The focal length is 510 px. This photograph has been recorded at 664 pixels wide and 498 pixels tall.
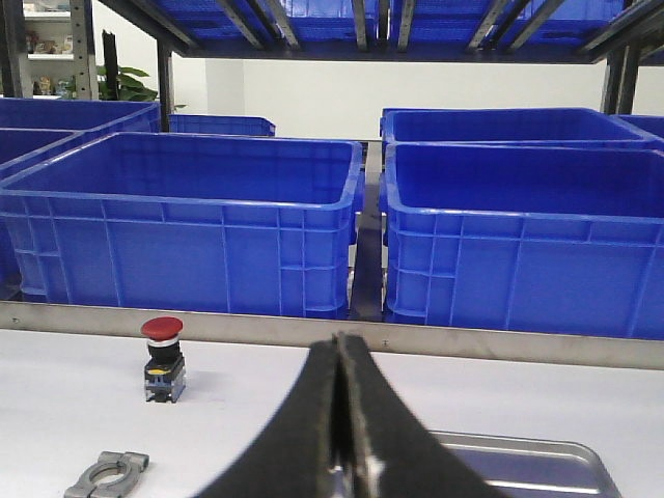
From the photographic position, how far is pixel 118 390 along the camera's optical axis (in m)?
0.52

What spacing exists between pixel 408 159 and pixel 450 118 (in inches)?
13.15

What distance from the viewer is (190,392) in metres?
0.52

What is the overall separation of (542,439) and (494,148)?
1.574 feet

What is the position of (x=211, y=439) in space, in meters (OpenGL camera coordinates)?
(-0.103, -0.176, -0.449)

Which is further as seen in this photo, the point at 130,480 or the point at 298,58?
the point at 298,58

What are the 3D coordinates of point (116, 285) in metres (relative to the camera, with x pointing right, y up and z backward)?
(-0.258, -0.059, -0.625)

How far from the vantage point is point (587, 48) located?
2156 millimetres

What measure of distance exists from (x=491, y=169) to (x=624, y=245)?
1.025 ft

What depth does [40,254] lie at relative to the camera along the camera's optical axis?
2.029 ft

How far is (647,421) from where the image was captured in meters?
0.49

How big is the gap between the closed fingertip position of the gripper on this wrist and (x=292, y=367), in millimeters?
466

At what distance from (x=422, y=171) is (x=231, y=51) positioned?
1.80 metres

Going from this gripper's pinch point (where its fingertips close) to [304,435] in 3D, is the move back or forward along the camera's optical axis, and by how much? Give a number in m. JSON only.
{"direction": "back", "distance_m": 0.041}

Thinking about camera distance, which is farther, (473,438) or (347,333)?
(347,333)

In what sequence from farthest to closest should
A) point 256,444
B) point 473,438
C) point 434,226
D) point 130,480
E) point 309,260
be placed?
point 309,260, point 434,226, point 473,438, point 130,480, point 256,444

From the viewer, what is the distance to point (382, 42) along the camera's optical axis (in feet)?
7.39

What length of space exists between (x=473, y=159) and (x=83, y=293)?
1.961 ft

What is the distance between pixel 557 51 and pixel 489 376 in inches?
81.46

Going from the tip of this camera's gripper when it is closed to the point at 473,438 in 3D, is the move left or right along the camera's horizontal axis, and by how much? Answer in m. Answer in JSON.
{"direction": "right", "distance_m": 0.121}

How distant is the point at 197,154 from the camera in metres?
0.86

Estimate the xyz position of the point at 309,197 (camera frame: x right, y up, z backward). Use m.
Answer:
(-0.033, 0.068, -0.871)

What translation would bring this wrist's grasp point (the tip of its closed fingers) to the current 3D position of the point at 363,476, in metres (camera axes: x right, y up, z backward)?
(0.002, 0.000, 0.048)

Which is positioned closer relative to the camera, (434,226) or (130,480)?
(130,480)

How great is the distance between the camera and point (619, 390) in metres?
0.54

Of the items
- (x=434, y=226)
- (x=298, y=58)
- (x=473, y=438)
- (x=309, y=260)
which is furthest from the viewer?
(x=298, y=58)

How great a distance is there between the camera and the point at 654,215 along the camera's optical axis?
2.522ft
